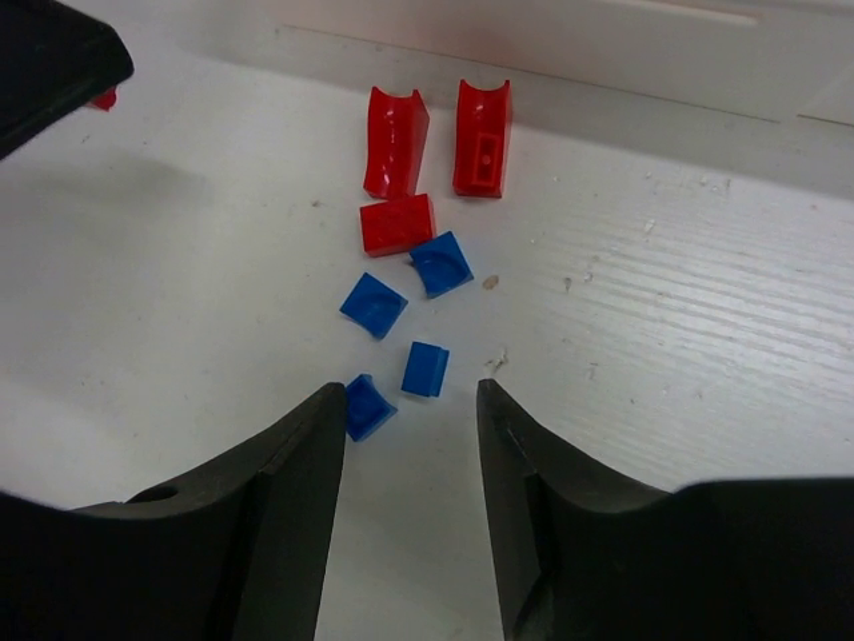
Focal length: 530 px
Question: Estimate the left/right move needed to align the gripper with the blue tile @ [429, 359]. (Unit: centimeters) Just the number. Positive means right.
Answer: 0.5

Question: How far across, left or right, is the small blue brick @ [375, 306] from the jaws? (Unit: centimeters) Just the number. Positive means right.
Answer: -1.2

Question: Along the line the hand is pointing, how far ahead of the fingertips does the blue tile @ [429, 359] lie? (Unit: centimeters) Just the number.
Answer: 1.5

